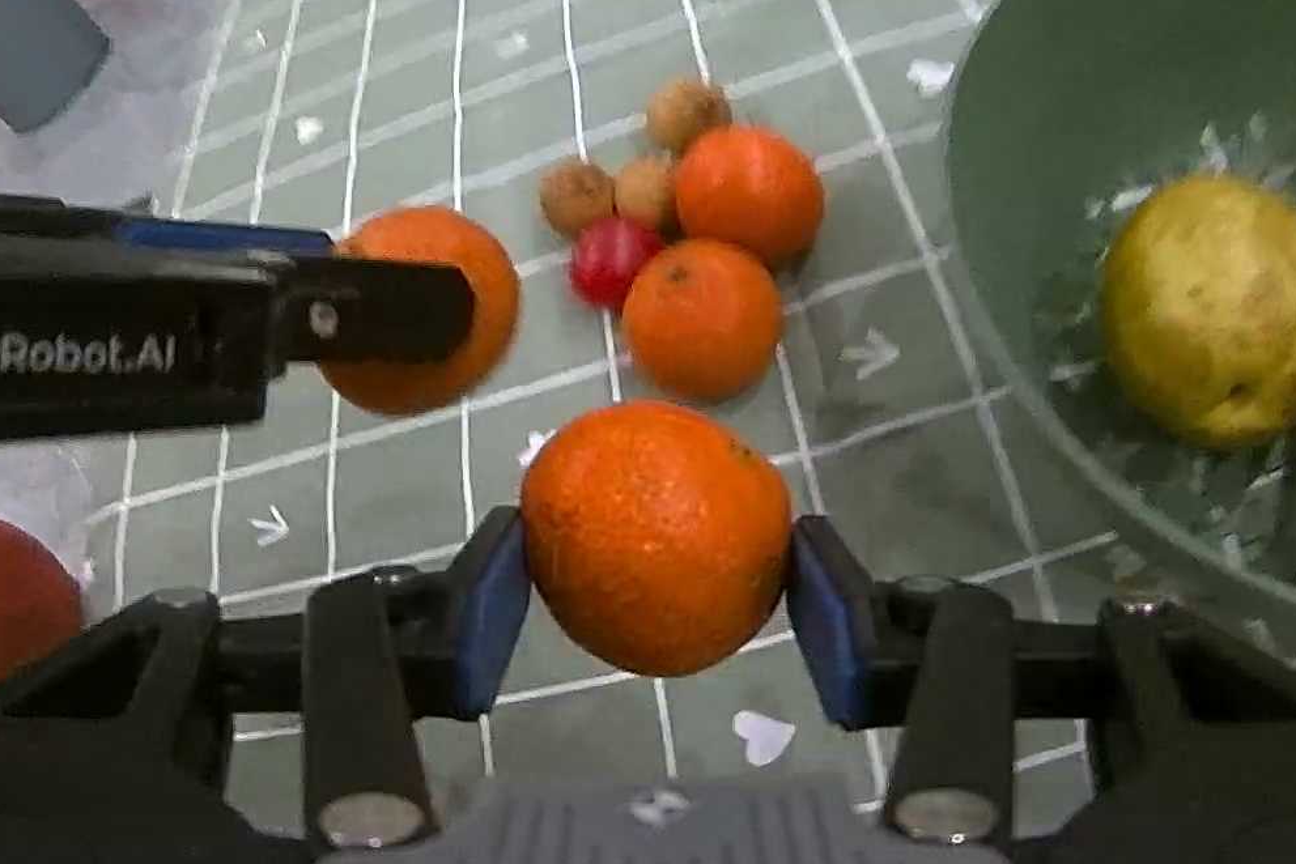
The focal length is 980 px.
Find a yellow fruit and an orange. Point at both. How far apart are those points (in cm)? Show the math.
Yellow fruit: at (1224, 281), depth ≈ 18.2 cm
Orange: at (658, 530), depth ≈ 12.0 cm
Difference in the image plane ≈ 12.3 cm
Depth difference = 18.2 - 12.0 = 6.2 cm
Total distance = sqrt(difference in the image plane^2 + depth difference^2) = sqrt(12.3^2 + 6.2^2) = 13.8 cm
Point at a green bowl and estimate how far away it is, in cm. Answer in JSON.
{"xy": [1224, 28], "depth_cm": 23.6}
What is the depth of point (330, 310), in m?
0.14
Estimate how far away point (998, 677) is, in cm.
7.6
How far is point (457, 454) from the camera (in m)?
0.29
